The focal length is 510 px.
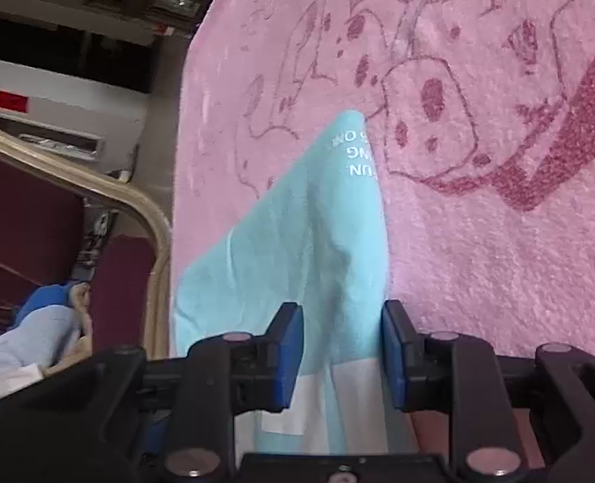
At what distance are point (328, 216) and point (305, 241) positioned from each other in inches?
0.69

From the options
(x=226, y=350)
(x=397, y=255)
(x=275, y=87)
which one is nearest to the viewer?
(x=226, y=350)

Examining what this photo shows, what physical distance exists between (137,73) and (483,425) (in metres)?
4.05

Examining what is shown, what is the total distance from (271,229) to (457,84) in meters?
0.10

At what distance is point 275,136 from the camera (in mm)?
281

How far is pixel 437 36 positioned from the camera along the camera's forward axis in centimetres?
16.5

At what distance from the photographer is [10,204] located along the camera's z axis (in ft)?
1.92

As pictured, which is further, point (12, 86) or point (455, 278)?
point (12, 86)

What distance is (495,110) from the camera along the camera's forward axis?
13.6 cm

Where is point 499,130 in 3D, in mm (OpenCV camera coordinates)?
(56, -31, 134)

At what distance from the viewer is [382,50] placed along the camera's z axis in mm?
196

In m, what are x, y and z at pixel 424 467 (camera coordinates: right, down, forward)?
(0.015, 0.029, 0.059)

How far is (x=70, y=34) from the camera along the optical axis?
3574 mm

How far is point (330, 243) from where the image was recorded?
18.0cm

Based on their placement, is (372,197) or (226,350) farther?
(372,197)

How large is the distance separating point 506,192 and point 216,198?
0.26m

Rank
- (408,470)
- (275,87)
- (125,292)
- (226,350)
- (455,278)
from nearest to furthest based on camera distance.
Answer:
(408,470), (226,350), (455,278), (275,87), (125,292)

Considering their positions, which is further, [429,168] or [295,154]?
[295,154]

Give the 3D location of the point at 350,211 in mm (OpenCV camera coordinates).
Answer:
(18, -10, 177)

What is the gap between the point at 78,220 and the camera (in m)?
0.58

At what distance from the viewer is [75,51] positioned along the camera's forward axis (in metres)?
3.60

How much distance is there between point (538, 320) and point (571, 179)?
3.5cm
